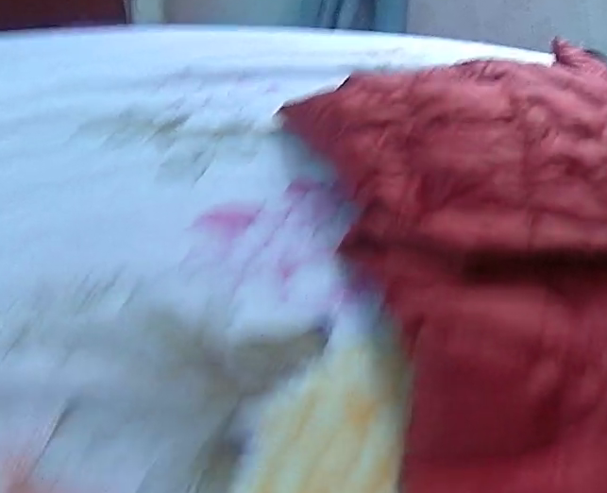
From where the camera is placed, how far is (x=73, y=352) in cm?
23.0

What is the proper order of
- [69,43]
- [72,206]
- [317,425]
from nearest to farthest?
[317,425] < [72,206] < [69,43]

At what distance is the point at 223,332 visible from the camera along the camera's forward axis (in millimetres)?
240

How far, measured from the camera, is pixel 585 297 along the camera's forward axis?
0.803ft

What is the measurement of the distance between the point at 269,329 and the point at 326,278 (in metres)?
0.036

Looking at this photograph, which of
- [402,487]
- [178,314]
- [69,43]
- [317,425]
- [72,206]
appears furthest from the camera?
[69,43]

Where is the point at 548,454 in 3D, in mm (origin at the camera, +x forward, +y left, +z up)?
(183, -68, -57)

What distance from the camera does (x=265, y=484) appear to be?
185 millimetres

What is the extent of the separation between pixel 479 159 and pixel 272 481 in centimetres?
20.1

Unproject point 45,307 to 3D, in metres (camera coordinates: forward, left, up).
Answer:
(0.250, 0.096, -0.018)

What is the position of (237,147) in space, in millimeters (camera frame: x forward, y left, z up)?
(375, 36, 53)

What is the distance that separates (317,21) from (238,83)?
0.922m

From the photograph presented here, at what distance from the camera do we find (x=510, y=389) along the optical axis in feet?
0.662

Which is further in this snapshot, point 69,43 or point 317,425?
point 69,43

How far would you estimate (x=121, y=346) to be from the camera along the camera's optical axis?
234 millimetres

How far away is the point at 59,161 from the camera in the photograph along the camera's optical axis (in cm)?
35.8

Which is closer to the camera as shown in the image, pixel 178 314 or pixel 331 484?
pixel 331 484

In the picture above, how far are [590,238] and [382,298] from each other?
92 millimetres

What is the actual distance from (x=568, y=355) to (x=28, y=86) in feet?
1.312

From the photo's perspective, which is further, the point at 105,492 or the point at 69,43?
the point at 69,43

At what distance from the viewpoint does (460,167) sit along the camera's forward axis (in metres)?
0.318

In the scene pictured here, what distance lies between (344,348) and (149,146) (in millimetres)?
193

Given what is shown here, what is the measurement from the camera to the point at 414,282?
0.240 meters
